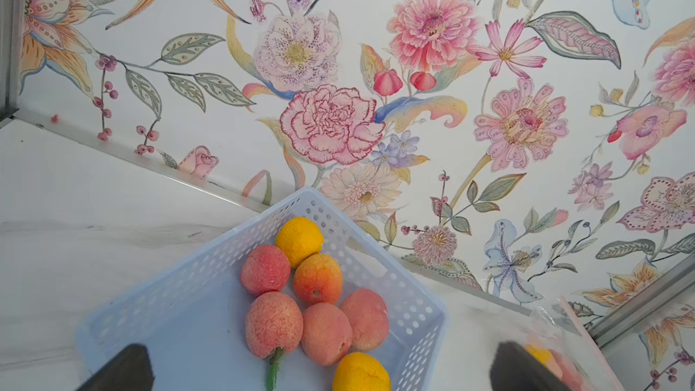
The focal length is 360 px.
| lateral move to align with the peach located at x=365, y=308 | right 5cm |
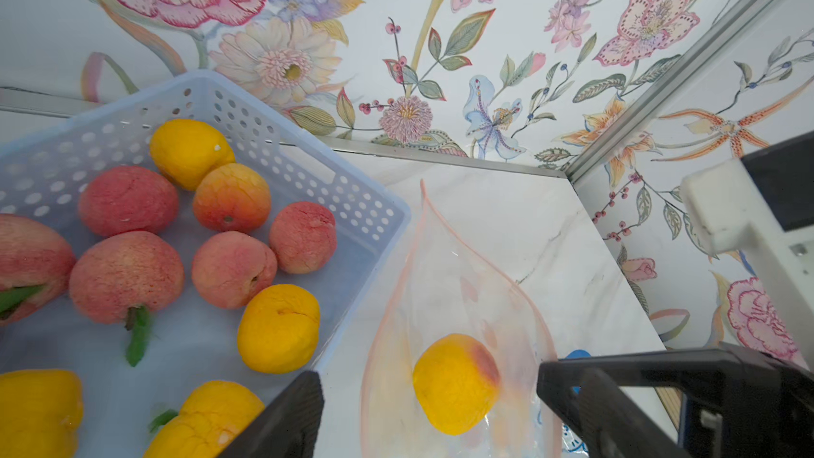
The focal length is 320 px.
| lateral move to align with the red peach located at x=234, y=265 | left 18cm |
